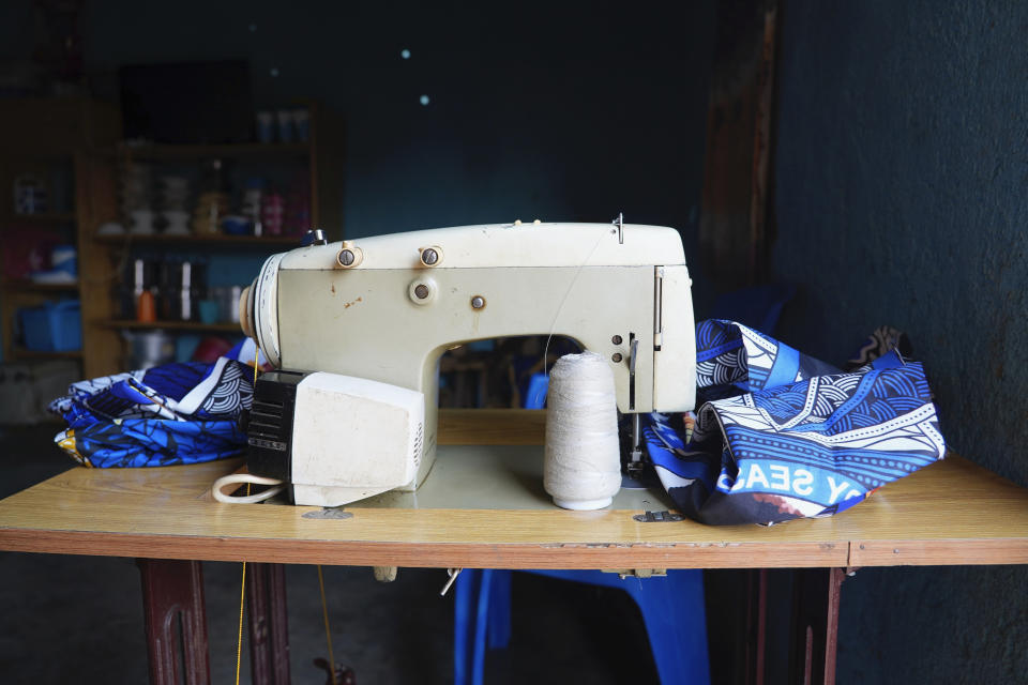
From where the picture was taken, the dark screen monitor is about 287 cm away.
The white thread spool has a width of 6 cm.
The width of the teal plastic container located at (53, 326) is 20 cm.
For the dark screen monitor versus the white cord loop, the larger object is the dark screen monitor.
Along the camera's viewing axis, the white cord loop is 84 cm out.
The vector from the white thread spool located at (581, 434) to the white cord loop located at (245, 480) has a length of 30 cm.
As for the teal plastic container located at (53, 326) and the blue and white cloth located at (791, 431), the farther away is the teal plastic container.
